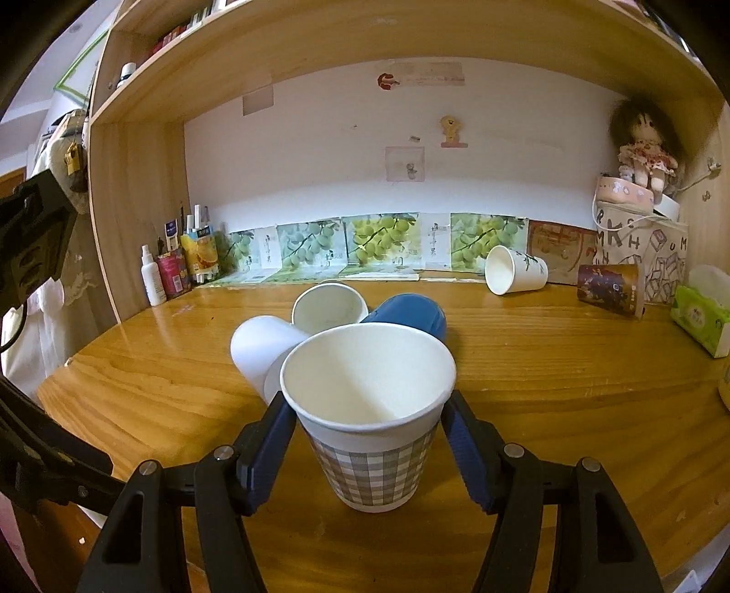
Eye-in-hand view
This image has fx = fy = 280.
Is the distance from the camera to the wooden table at x=570, y=361 greater than the distance to point x=233, y=105?

No.

distance point x=370, y=249 and point x=553, y=359

Around 16.3 inches.

Estimate how far from the lens point x=401, y=395 is.

Around 5.6 inches.

Compute the depth of point x=351, y=502 in camera coordinates.

Around 4.9 inches.

In this picture, how far from the camera is point x=310, y=363?

Around 5.1 inches.

How much is the distance from point x=401, y=395 to the wooden table at x=570, y=361?

Around 8.0 inches.

Camera distance of point x=553, y=359?

Around 9.2 inches.

